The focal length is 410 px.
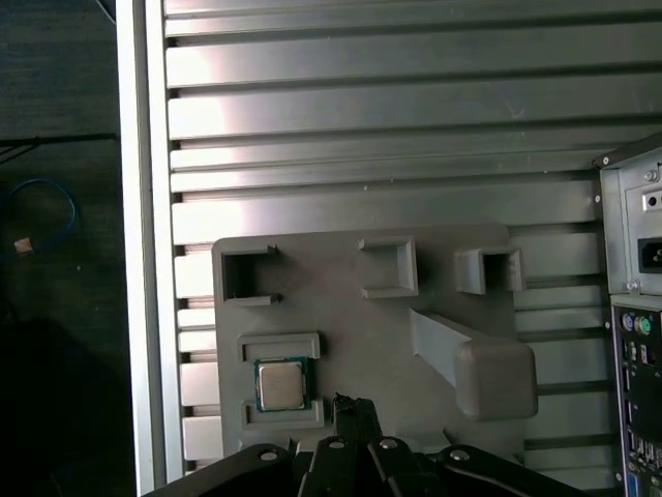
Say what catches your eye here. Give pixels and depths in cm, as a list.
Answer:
- cpu (280, 386): 28.2 cm
- grey tray (352, 331): 29.8 cm

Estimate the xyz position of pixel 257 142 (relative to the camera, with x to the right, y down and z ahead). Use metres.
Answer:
(-0.056, -0.084, 0.310)

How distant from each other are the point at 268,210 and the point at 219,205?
37mm

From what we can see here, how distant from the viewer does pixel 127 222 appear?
1.005 ft

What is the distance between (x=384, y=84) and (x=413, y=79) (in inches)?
0.90

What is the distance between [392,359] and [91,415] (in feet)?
3.920

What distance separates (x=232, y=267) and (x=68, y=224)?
1150mm

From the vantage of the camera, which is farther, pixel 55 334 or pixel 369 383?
pixel 55 334

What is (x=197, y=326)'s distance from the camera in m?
0.307

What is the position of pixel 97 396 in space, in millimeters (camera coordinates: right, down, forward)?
(-669, 408, 1160)

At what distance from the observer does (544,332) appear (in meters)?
0.306

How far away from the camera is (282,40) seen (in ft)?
1.023

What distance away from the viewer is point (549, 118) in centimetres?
31.0

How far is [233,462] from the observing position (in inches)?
3.91

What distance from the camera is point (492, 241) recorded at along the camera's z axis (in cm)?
30.1

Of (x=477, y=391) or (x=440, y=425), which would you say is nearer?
(x=477, y=391)

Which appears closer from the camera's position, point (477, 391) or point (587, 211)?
point (477, 391)

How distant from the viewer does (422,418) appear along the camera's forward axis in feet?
0.971
